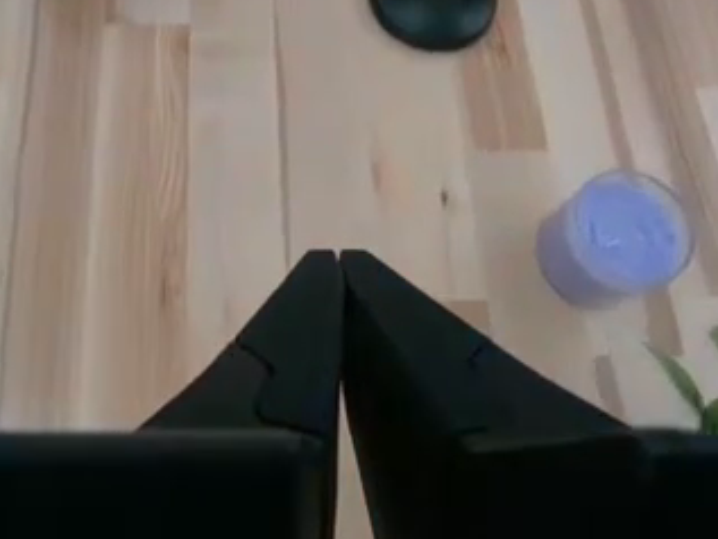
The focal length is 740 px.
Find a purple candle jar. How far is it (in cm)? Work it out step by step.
Position in the image: (614, 241)
Edges: (541, 261), (683, 214)
Size in pixels = √((683 - 541)² + (261 - 214)²) = 150 px
Actual size ≈ 6.4 cm
Distance = focal length · actual size / size in pixels = 740 · 6.4 / 150 = 31.6 cm
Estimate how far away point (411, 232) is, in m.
0.341
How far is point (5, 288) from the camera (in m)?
0.317
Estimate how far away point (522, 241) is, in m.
0.344
